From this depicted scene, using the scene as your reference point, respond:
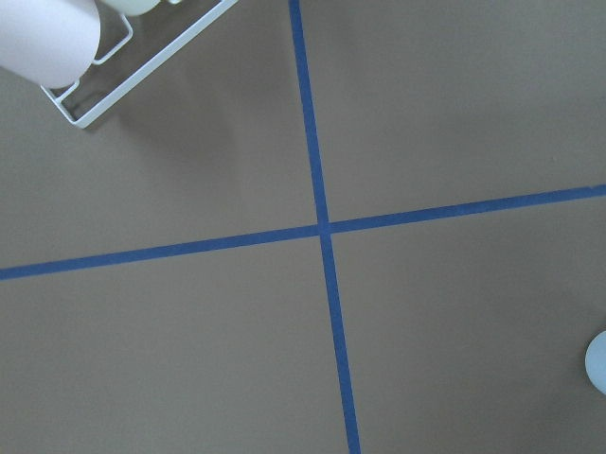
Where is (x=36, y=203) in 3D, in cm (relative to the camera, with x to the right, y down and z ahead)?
(-24.0, -2.3, 39.5)

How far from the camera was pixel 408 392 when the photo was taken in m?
0.38

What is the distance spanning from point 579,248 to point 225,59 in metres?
0.35

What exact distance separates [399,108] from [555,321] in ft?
0.75

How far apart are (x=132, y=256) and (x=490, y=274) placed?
12.33 inches

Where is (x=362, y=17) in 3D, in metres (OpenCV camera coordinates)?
(0.053, -0.191, 0.396)

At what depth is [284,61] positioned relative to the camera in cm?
39.6

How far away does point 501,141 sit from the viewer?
0.39m

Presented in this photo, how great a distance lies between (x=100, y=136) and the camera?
397 mm

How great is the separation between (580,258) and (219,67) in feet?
1.18

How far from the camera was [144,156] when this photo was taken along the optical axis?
395mm

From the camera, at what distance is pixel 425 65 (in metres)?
0.39

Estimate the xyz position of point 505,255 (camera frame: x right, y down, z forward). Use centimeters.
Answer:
(17.4, 2.3, 38.0)

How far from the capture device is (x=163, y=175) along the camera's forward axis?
393 millimetres

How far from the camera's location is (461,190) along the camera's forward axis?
38.5 centimetres

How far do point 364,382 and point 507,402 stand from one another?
0.12 m

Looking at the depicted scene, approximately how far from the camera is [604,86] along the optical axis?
0.39 metres

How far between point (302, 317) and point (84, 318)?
19.3 cm
